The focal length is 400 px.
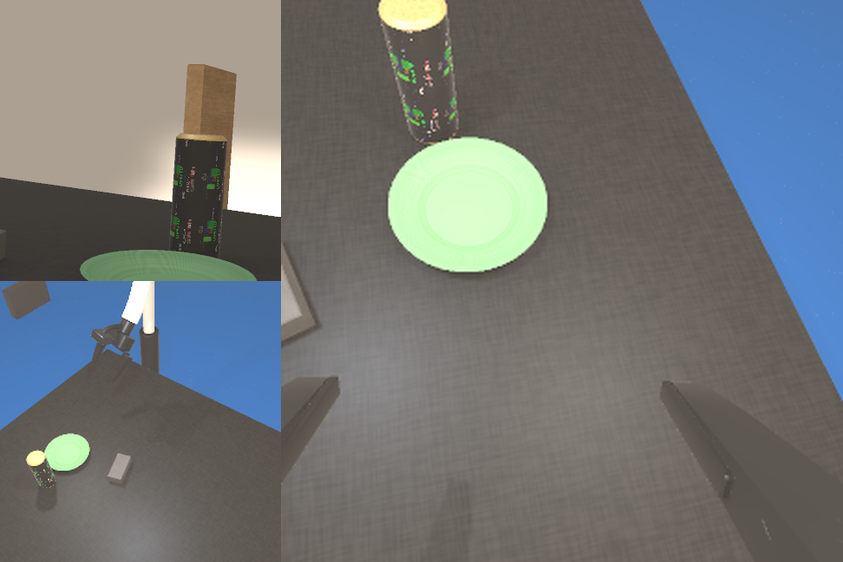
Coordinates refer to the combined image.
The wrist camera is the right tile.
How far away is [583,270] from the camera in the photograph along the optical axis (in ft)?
1.23

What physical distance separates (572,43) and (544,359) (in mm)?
396

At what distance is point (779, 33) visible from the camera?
70.57 inches

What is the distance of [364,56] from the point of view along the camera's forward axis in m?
0.43

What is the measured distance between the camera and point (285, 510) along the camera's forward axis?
264mm

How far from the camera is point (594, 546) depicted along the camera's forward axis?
0.964 feet

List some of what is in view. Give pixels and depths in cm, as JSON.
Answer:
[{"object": "plate", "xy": [466, 204], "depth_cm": 37.6}, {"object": "can", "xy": [422, 60], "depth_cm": 30.7}]

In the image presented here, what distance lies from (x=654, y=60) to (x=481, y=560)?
1.789 feet

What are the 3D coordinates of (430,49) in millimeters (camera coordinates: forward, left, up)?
(302, 108, 188)

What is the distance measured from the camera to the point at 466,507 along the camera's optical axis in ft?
0.94

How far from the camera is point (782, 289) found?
1.317 ft

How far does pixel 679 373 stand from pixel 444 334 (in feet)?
0.66

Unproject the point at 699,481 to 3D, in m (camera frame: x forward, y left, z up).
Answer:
(0.323, -0.101, -0.151)

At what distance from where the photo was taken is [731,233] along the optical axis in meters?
0.42
